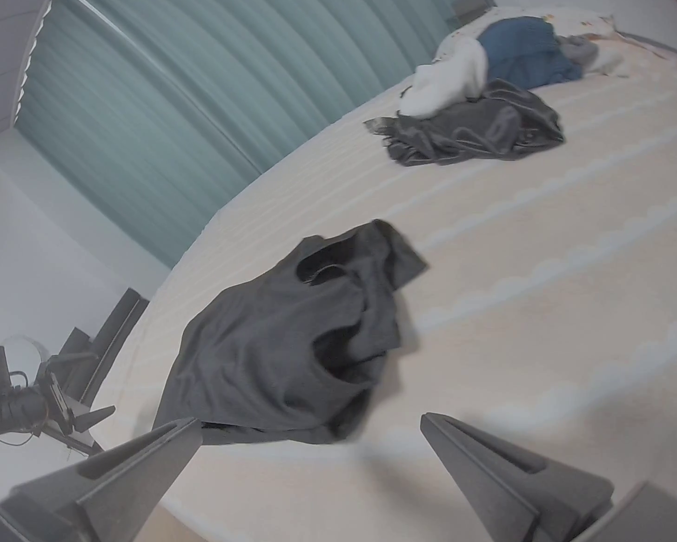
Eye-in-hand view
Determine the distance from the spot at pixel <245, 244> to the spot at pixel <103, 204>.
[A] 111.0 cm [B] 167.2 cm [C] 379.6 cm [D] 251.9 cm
[D] 251.9 cm

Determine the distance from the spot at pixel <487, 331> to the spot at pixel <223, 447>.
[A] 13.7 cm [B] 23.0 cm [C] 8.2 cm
[B] 23.0 cm

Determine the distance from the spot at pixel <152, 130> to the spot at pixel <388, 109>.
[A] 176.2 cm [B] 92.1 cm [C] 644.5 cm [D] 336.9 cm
[A] 176.2 cm

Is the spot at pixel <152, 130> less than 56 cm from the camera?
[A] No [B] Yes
[A] No

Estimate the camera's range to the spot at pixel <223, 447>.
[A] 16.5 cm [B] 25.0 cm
[A] 16.5 cm

